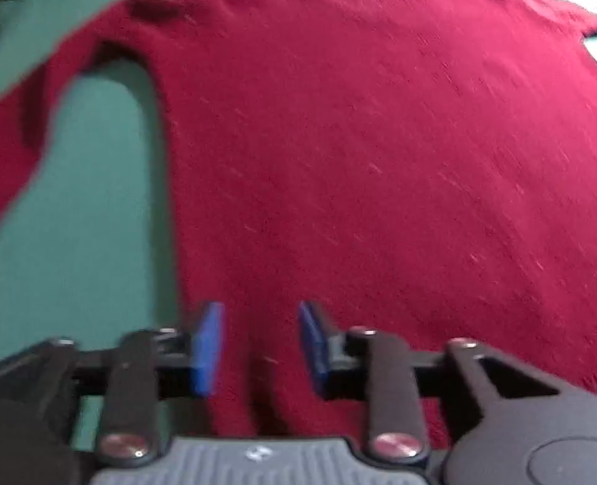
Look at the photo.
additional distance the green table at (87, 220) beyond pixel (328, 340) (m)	0.146
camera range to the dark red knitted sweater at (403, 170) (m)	0.287
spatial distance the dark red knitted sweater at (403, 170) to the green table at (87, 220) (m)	0.196
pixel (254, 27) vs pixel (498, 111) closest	pixel (498, 111)
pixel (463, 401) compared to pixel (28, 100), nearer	pixel (463, 401)
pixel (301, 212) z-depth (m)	0.263
